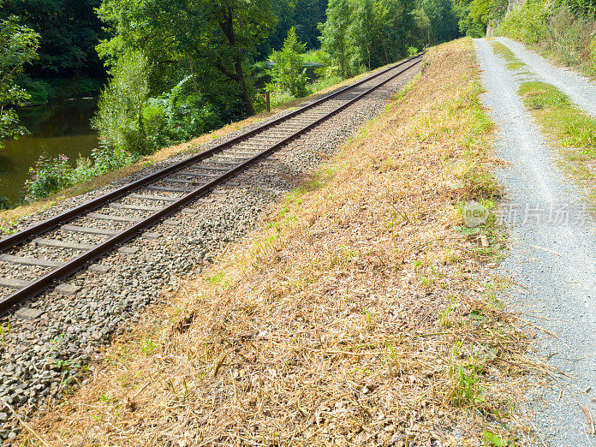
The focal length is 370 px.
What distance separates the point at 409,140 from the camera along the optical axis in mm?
8449

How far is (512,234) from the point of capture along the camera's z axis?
14.1ft

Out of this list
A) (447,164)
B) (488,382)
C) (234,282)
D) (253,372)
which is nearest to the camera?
(488,382)

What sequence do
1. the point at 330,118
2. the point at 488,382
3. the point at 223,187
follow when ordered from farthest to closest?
the point at 330,118
the point at 223,187
the point at 488,382

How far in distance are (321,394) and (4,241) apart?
6.02m

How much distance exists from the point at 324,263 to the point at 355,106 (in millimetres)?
13722

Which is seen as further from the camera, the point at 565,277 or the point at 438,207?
the point at 438,207

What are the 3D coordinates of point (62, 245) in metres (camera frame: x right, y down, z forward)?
(-3.90, 0.36, 6.32)

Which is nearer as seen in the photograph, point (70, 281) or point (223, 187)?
point (70, 281)

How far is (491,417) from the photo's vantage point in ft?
7.95

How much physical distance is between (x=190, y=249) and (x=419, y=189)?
12.8 ft

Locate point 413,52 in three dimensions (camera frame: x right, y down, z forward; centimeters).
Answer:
(1878, -2783, 5914)

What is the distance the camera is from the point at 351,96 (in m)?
19.6

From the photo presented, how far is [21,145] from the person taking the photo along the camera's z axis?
73.4ft

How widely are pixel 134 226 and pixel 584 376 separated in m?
6.44

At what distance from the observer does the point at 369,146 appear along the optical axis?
32.7 ft

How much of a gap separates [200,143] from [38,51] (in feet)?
121

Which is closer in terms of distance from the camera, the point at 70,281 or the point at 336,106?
the point at 70,281

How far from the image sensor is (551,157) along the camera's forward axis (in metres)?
6.31

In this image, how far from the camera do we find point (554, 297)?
10.9 ft

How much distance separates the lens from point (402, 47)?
60.5 meters

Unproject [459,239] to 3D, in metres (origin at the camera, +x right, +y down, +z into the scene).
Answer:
(1.90, 0.18, 4.32)

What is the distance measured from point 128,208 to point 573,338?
7408 mm
